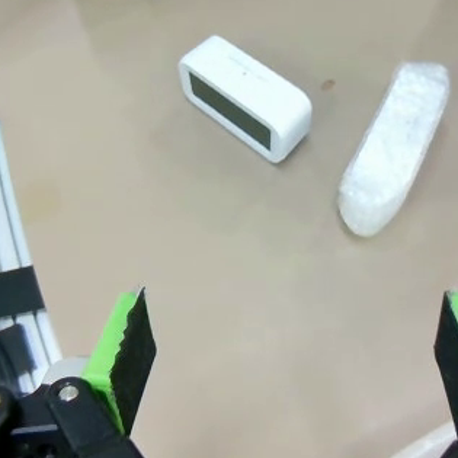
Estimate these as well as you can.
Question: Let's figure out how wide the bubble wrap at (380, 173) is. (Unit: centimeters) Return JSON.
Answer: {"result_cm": 5.3}

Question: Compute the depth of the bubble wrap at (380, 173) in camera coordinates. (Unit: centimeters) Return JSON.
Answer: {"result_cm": 43.1}

